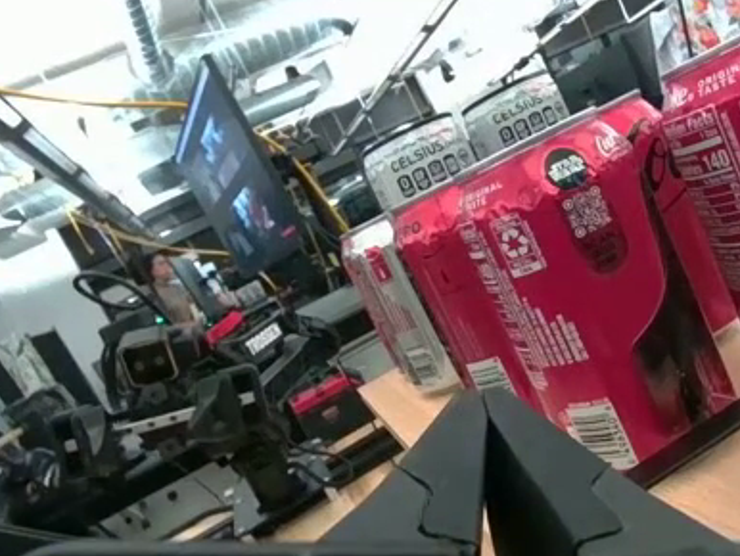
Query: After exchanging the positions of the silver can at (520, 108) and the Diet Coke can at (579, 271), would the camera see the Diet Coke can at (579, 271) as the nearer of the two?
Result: No.
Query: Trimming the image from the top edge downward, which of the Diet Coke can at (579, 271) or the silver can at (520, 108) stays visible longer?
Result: The Diet Coke can.
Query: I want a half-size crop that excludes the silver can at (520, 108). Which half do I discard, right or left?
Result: Right.
